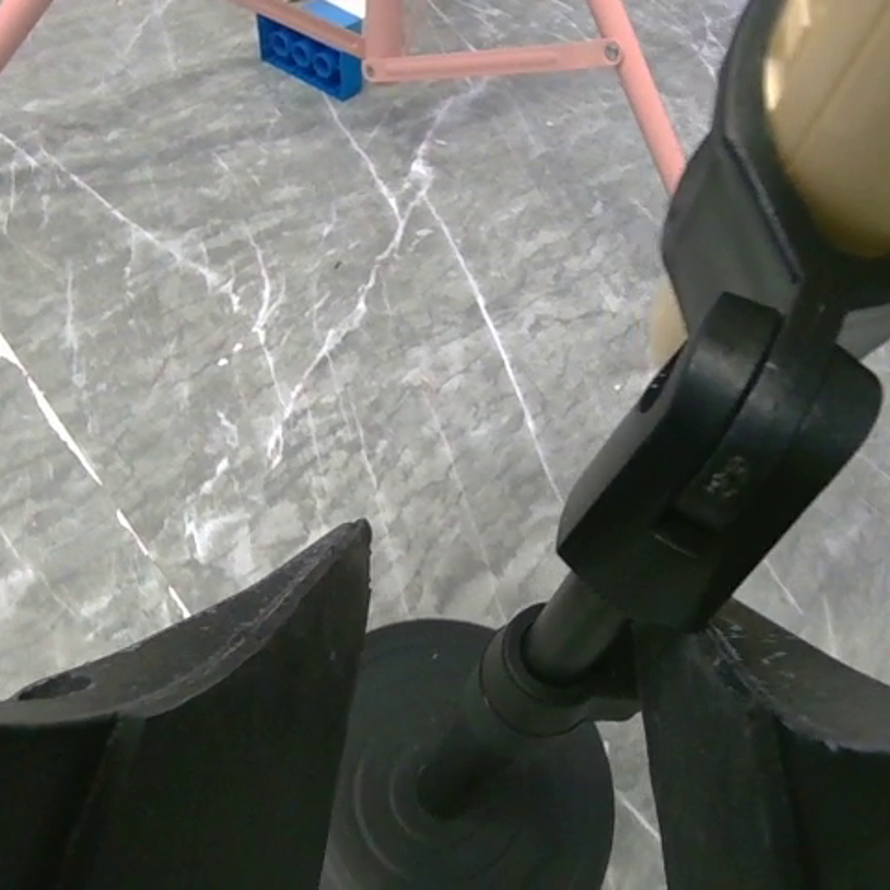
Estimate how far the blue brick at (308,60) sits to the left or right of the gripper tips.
left: 0.133 m

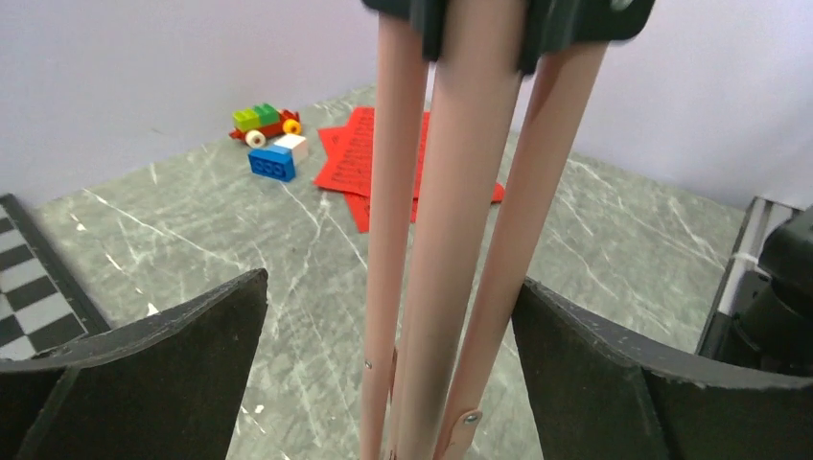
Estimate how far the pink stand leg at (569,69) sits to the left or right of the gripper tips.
right: 0.038 m

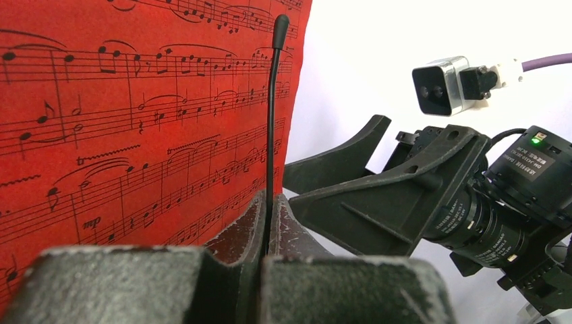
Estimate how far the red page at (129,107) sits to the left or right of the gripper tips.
left: 0.044 m

